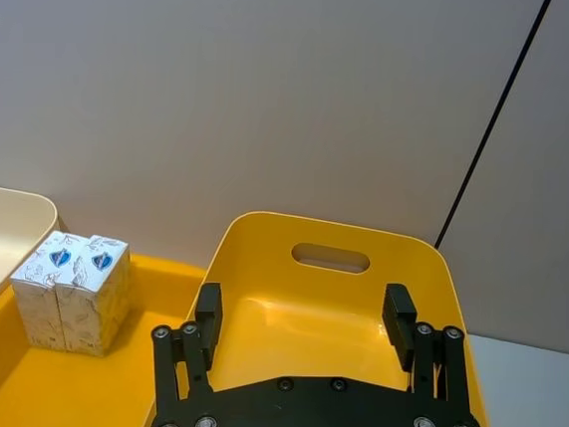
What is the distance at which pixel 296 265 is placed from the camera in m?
0.411

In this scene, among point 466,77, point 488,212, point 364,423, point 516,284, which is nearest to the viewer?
point 364,423

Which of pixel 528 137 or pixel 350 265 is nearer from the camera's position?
pixel 528 137

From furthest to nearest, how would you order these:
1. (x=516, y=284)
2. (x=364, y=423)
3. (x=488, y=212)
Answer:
(x=516, y=284)
(x=488, y=212)
(x=364, y=423)

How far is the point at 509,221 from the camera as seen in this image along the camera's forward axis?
0.346m

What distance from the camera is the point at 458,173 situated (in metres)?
0.329

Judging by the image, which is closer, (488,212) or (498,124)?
(498,124)

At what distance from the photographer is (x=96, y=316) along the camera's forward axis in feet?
1.059

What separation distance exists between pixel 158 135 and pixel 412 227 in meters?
0.250

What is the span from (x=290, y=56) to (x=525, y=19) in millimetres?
157

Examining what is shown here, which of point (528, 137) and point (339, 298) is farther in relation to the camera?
point (339, 298)

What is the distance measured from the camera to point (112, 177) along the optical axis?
39.5cm

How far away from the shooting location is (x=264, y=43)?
292 mm

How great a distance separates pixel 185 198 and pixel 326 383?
30.7 centimetres

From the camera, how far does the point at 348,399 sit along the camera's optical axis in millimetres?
113

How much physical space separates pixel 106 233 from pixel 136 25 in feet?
0.784

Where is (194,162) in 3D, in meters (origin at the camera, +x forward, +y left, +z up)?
(0.368, 0.084, 0.048)

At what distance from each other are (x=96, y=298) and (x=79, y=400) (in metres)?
0.103

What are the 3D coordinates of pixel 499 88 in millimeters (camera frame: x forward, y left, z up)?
(283, -155, 91)

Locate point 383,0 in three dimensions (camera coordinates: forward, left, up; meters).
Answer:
(0.262, -0.066, 0.143)

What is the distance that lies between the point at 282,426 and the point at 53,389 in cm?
32.2

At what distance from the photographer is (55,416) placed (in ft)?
1.057

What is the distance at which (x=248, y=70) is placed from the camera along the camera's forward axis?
1.004ft
